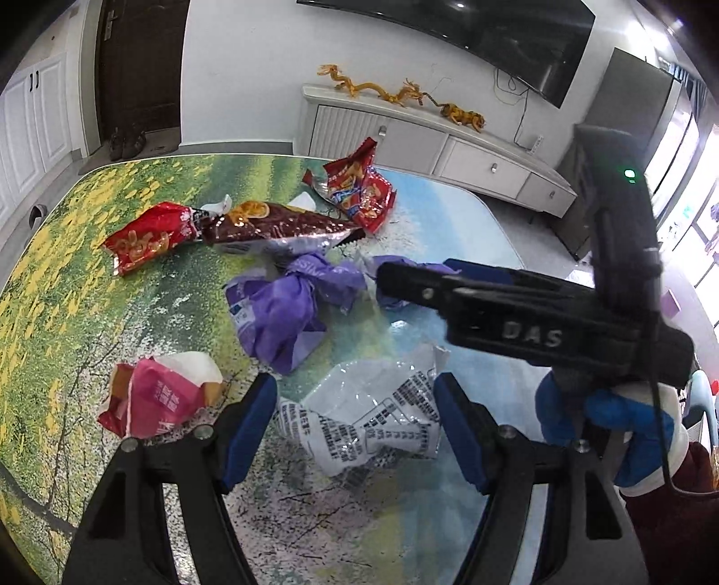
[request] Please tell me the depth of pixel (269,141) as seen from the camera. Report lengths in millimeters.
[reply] 1167
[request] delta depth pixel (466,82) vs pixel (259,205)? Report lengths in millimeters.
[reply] 872
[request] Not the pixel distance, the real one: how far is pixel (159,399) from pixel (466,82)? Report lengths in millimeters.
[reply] 1639
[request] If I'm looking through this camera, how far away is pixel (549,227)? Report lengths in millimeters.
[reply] 1679
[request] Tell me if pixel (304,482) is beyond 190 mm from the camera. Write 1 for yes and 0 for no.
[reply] 0
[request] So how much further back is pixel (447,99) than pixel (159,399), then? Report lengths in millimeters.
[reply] 997
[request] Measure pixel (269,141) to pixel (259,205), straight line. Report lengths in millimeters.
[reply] 1341
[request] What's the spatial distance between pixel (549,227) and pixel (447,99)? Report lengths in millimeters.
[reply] 1259
